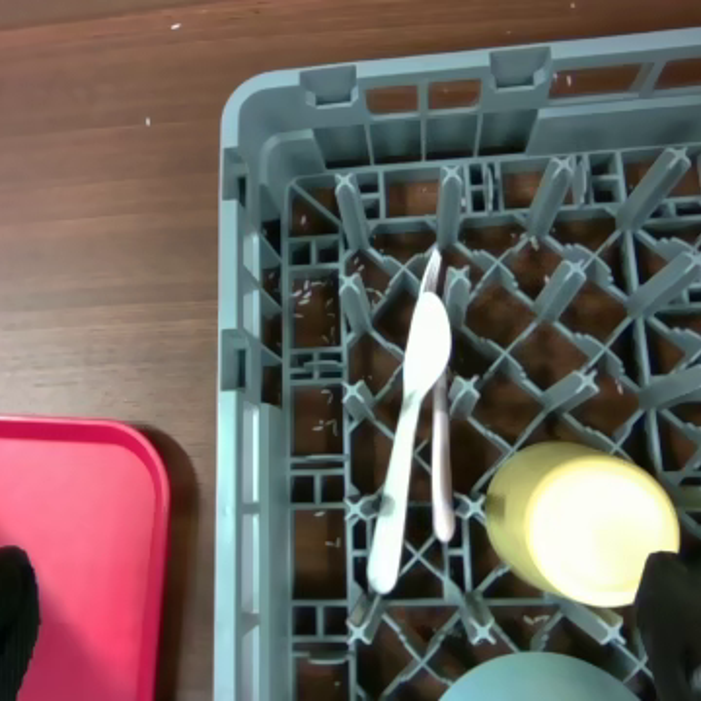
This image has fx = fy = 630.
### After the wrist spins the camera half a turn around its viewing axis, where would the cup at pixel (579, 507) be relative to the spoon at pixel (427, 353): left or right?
left

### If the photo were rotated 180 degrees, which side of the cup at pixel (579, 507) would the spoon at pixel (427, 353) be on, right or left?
right

